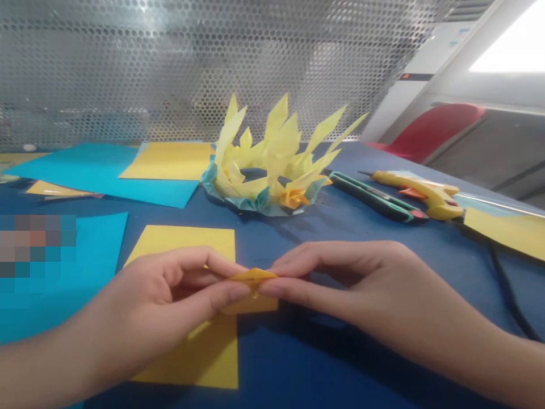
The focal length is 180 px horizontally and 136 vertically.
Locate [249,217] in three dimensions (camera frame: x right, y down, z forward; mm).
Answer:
(-30, 22, 235)

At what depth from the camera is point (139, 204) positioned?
20.5cm

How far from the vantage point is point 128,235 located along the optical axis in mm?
159

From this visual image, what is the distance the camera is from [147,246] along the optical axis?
0.157m

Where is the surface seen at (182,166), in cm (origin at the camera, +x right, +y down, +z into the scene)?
(-16.1, -9.3, 29.8)

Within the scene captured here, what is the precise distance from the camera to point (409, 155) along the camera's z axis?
81.46 inches

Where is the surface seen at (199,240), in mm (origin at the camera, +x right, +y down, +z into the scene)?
(-79, 52, 183)

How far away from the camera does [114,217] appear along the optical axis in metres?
0.172

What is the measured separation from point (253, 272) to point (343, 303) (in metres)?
0.051

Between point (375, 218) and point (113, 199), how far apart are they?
0.356 meters

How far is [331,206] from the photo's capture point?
0.293 m

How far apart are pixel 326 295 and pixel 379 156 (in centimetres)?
51.0

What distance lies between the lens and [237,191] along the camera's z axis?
0.224 m

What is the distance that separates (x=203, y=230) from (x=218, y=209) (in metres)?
0.049

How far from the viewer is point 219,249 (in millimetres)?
180

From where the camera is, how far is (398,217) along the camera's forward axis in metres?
0.288
